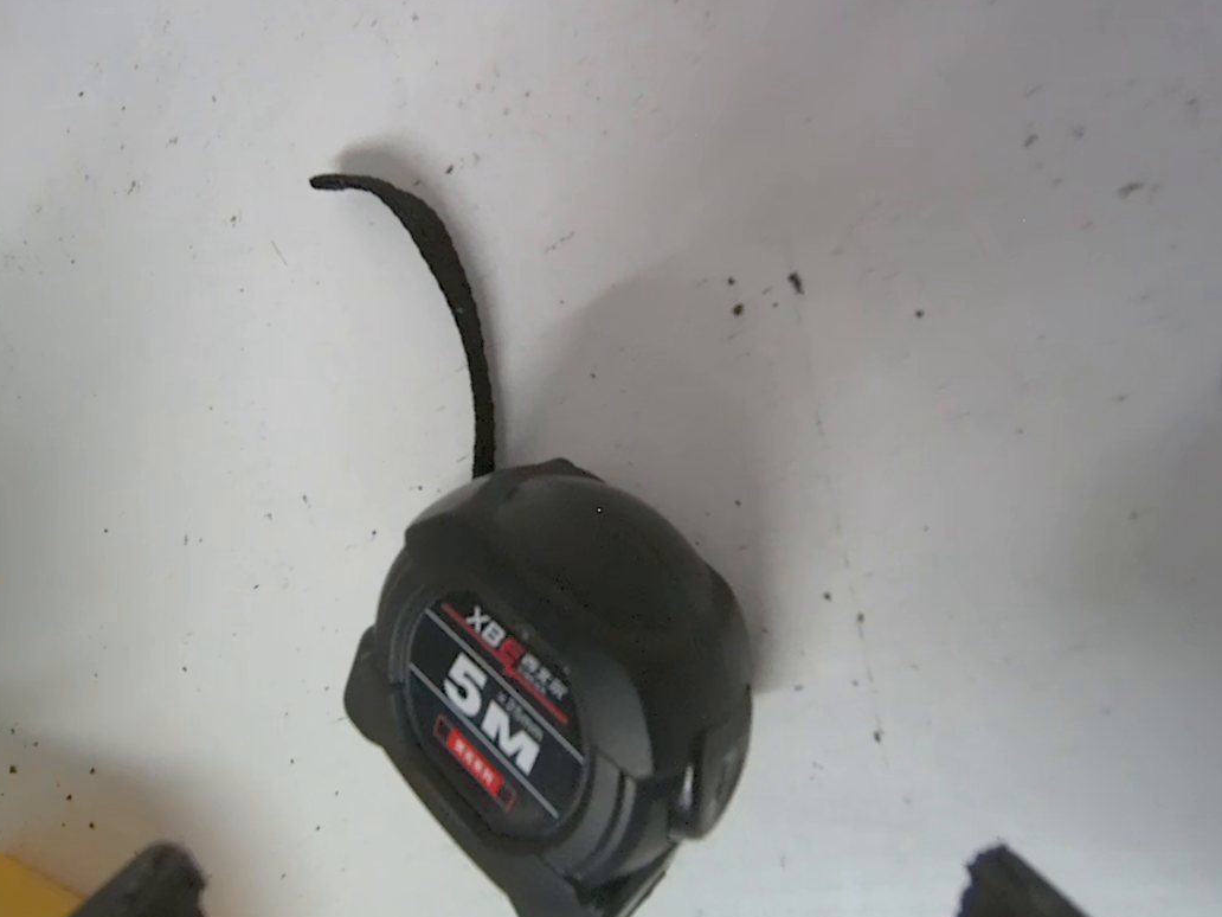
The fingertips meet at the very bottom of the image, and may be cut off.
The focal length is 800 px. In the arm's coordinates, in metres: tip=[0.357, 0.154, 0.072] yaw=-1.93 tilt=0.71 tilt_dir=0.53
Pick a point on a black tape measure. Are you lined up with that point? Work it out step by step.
Black tape measure: pixel (548, 681)
Where the gripper would land if lowered straight down: (677, 787)
Offset right in the picture ≈ -0.020 m
Offset up in the picture ≈ 0.013 m
Picture right, in the arm's axes = (cos(yaw), sin(yaw)) = (cos(-1.93), sin(-1.93)) = (-0.352, -0.936)
Picture up, in the arm's axes = (-sin(yaw), cos(yaw)) = (0.936, -0.352)
Move = offset right × picture right + offset up × picture up = -0.020 × (-0.352, -0.936) + 0.013 × (0.936, -0.352) = (0.019, 0.014) m
New position = tip + move = (0.357, 0.154) + (0.019, 0.014) = (0.376, 0.168) m
Distance to move = √(0.019² + 0.014²) = 0.024 m
Lined up (within 0.02 m)? 0.024 ≥ 0.02, so no
